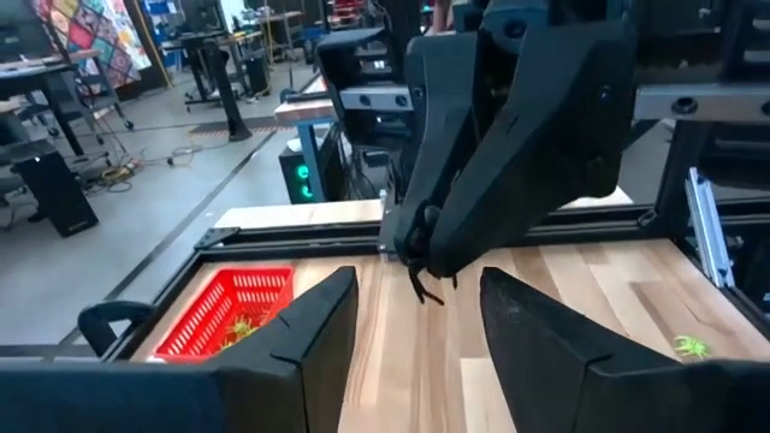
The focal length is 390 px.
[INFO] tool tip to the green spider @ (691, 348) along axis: 23.7 centimetres
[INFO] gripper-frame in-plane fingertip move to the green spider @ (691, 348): 30.5 centimetres right / 20.7 centimetres down
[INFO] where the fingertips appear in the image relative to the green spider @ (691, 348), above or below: above
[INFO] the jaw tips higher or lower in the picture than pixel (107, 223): lower
